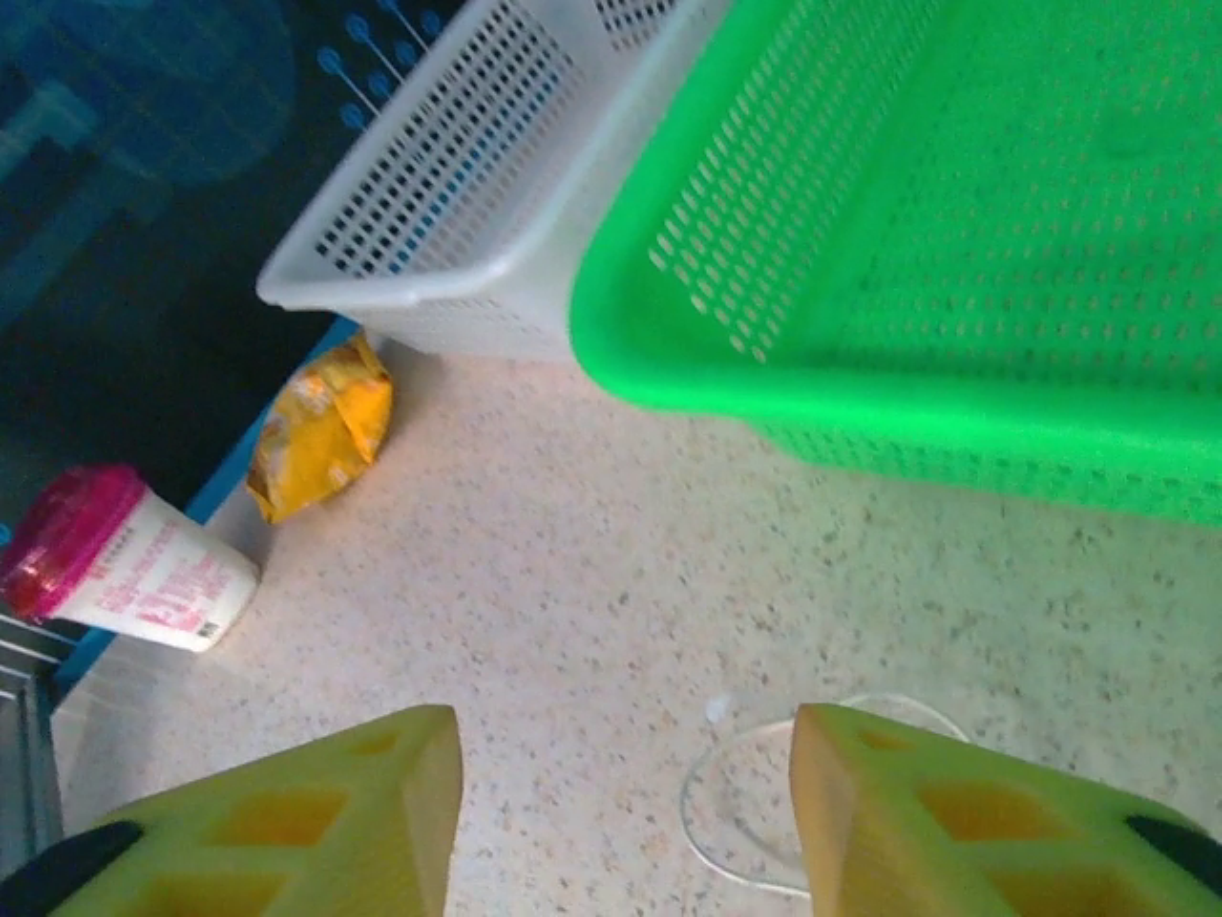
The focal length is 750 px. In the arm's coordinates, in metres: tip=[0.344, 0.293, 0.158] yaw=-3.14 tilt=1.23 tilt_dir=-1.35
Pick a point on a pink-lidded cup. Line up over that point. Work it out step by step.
Pink-lidded cup: at (100, 554)
Going straight down, the gripper lands: below the image
Offset right in the image ≈ -0.353 m
Offset up in the image ≈ 0.186 m
Image right, in the arm's axes = (cos(yaw), sin(yaw)) = (cos(-3.14), sin(-3.14)) = (-1.000, -0.002)
Image up, in the arm's axes = (-sin(yaw), cos(yaw)) = (0.002, -1.000)
Move = offset right * image right + offset up * image up = -0.353 * (-1.000, -0.002) + 0.186 * (0.002, -1.000) = (0.353, -0.185) m
Target = tip + move = (0.344, 0.293) + (0.353, -0.185) = (0.697, 0.108) m
Length of the move = sqrt(0.353^2 + (-0.185)^2) = 0.399 m
Already lined up (within 0.02 m)? 0.399 >= 0.02, so no
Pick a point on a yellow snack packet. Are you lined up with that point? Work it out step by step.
Yellow snack packet: at (325, 430)
Going straight down, the gripper lands: below the image
Offset right in the image ≈ -0.268 m
Offset up in the image ≈ 0.272 m
Image right, in the arm's axes = (cos(yaw), sin(yaw)) = (cos(-3.14), sin(-3.14)) = (-1.000, -0.002)
Image up, in the arm's axes = (-sin(yaw), cos(yaw)) = (0.002, -1.000)
Move = offset right * image right + offset up * image up = -0.268 * (-1.000, -0.002) + 0.272 * (0.002, -1.000) = (0.269, -0.271) m
Target = tip + move = (0.344, 0.293) + (0.269, -0.271) = (0.613, 0.022) m
Length of the move = sqrt(0.269^2 + (-0.271)^2) = 0.382 m
Lined up (within 0.02 m)? 0.382 >= 0.02, so no
